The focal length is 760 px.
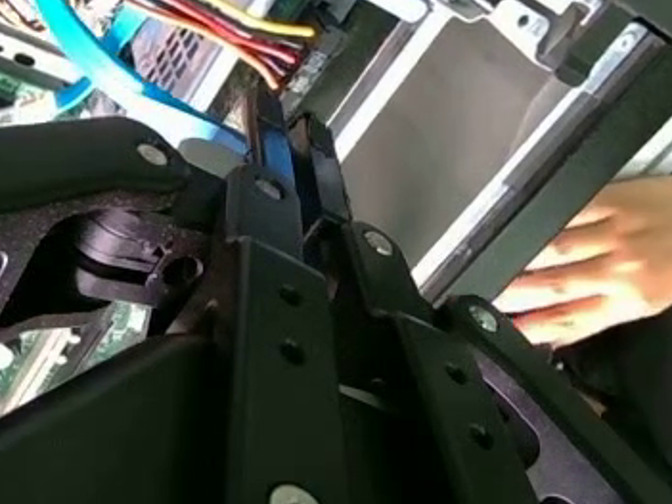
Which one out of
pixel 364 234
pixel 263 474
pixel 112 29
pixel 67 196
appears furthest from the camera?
pixel 112 29

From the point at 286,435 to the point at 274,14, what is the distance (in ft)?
0.42

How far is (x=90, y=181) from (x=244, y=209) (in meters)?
0.03

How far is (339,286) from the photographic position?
12.2 centimetres

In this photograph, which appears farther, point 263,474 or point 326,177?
point 326,177

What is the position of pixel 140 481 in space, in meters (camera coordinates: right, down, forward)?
(-0.018, 0.021, 0.069)

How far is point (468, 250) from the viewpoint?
221mm

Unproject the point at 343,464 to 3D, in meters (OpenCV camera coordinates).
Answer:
(0.000, 0.020, 0.075)

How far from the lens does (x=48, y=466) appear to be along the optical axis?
65 mm

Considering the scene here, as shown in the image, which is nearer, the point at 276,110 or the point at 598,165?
the point at 276,110

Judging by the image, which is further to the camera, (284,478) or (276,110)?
(276,110)

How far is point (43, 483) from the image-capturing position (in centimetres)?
6.4

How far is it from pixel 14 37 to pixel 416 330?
26.2cm

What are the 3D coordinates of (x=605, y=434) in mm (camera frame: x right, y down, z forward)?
(38, 26, 115)

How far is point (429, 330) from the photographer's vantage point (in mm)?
104

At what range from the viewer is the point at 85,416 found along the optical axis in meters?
0.07

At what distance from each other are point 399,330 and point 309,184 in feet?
0.16

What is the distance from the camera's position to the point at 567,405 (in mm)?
116

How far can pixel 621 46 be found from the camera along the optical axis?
0.632ft

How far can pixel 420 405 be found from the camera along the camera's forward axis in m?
0.09

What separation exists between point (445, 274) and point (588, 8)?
8.1 cm

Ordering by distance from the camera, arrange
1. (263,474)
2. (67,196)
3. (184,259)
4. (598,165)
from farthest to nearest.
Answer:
(598,165), (184,259), (67,196), (263,474)

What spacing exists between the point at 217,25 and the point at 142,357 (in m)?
0.10
